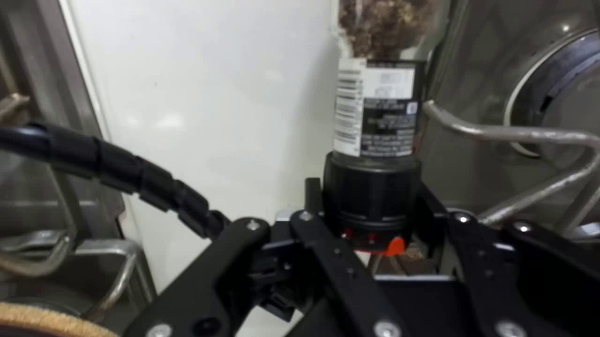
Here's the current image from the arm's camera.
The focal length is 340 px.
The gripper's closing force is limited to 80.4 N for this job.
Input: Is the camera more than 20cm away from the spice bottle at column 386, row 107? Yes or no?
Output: no
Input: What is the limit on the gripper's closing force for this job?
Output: The gripper's closing force is limited to 80.4 N.
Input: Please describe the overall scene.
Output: A black robotic gripper is holding a labelled, clear container upside down, with its dark cap at the bottom. Behind it are a smooth white surface and metal stovetop areas with wire-like grates on both sides. A black, spiral-wrapped cable extends from the left.
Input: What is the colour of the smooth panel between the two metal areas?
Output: White
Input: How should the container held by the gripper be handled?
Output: It should be held firmly but gently, as its clear body may be made of glass.
